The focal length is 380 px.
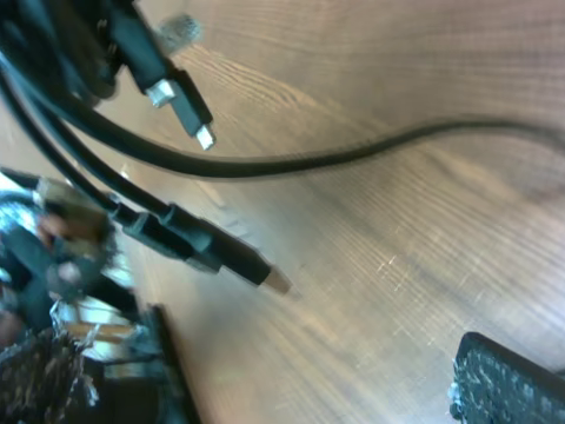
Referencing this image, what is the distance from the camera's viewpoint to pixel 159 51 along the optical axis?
0.402 feet

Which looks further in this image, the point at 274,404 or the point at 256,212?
the point at 256,212

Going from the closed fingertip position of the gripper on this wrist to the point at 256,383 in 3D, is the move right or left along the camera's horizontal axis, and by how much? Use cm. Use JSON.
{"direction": "left", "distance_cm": 2.3}

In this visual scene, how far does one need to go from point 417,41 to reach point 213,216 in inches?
12.29

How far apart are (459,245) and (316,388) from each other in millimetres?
162

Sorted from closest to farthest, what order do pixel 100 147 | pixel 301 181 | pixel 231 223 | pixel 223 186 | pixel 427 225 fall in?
pixel 427 225 → pixel 301 181 → pixel 231 223 → pixel 223 186 → pixel 100 147

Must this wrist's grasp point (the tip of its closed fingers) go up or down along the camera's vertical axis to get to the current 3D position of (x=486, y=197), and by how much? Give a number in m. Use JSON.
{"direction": "up", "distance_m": 0.043}

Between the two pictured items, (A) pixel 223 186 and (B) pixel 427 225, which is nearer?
(B) pixel 427 225

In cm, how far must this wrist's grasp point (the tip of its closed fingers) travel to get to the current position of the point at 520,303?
17.6

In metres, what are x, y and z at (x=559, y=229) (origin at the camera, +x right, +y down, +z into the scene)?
(0.145, 0.009, 0.203)

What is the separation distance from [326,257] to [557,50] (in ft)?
0.683

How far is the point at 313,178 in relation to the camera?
14.21 inches

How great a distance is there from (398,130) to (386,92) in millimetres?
39

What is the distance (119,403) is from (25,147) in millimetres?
591

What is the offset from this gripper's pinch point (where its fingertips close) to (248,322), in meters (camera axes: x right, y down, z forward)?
(-0.032, 0.080, 0.301)

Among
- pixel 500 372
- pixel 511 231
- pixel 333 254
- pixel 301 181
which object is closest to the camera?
pixel 500 372

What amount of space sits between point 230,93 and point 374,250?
343mm

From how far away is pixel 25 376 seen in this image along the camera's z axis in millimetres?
72

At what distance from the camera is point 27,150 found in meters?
0.751

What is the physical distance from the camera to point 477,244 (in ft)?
0.768

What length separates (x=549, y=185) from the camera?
0.691 ft

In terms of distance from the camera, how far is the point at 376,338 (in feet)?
0.902

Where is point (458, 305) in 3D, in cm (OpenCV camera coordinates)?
(10.7, 5.7, 23.6)

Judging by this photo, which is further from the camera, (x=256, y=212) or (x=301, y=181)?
(x=256, y=212)

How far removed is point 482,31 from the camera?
0.259 m

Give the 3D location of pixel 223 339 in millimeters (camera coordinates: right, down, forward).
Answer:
(-67, 143, 426)

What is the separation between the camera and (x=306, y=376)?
1.046ft
